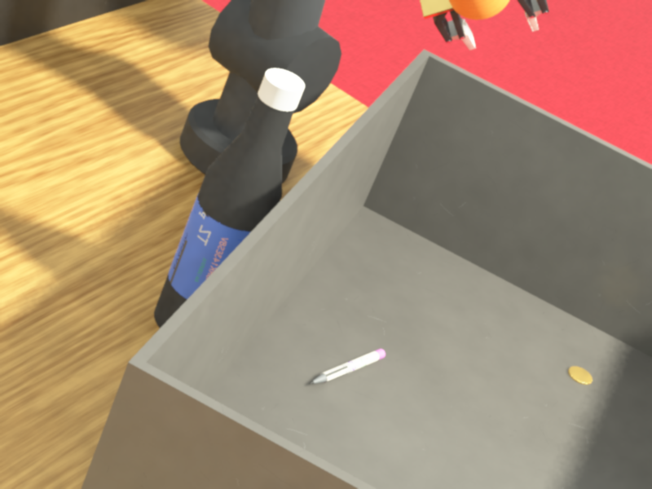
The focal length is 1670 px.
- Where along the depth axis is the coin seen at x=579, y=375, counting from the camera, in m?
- The estimated depth of the coin seen at x=579, y=375 from the camera is 1.5 m.
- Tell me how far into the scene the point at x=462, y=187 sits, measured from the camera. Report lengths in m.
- The point at x=462, y=187 lies at roughly 1.5 m from the camera.
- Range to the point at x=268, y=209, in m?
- Seen from the camera, the point at x=268, y=209 lies at a depth of 1.2 m.
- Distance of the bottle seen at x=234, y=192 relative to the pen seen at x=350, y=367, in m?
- Measured point to point, the pen seen at x=350, y=367 and the bottle seen at x=234, y=192 are 0.2 m apart.
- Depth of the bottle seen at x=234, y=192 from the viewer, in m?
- The picture puts the bottle seen at x=234, y=192 at a depth of 1.2 m.
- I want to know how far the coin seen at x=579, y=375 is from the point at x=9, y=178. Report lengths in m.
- The vector from the coin seen at x=579, y=375 to the point at x=9, y=178 has a length of 0.5 m.
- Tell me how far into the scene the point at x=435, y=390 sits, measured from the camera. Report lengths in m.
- Along the camera's viewing axis, the point at x=435, y=390 is 1.4 m out.
